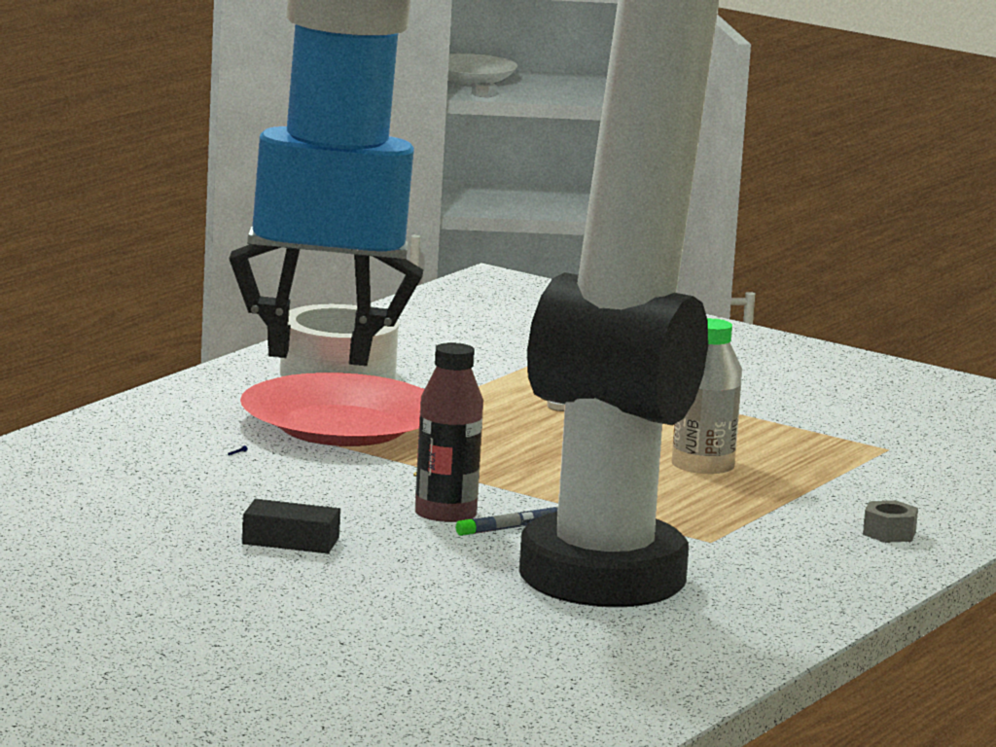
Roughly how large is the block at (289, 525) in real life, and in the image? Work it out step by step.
Real span ≈ 7.1 cm
Opposite edges: (243, 520), (338, 531)
Span in the image = √((338 − 243)² + (531 − 520)²) = 96 px
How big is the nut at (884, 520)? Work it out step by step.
Real span ≈ 4.0 cm
Opposite edges: (864, 518), (916, 523)
Span in the image = √((916 − 864)² + (523 − 518)²) = 52 px
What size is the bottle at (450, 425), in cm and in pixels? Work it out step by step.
Real span ≈ 13.7 cm
Opposite edges: (445, 522), (455, 343)
Span in the image = √((455 − 445)² + (522 − 343)²) = 179 px
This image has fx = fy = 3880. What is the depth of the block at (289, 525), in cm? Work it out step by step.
Depth = focal length × real span / span in the image = 3880 × 7.1 / 96 = 287.0 cm
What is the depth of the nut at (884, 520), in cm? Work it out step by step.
Depth = focal length × real span / span in the image = 3880 × 4.0 / 52 = 298.5 cm
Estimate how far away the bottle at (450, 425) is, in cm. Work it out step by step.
Depth = focal length × real span / span in the image = 3880 × 13.7 / 179 = 297.0 cm
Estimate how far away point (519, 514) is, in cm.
295.3
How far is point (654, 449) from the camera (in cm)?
280.7
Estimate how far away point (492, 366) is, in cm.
335.5
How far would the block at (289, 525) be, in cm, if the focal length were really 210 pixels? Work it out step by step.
Depth = focal length × real span / span in the image = 210 × 7.1 / 96 = 15.5 cm
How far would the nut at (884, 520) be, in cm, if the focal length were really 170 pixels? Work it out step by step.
Depth = focal length × real span / span in the image = 170 × 4.0 / 52 = 13.1 cm
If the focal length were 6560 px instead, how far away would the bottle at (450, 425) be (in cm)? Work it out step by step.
Depth = focal length × real span / span in the image = 6560 × 13.7 / 179 = 502.1 cm
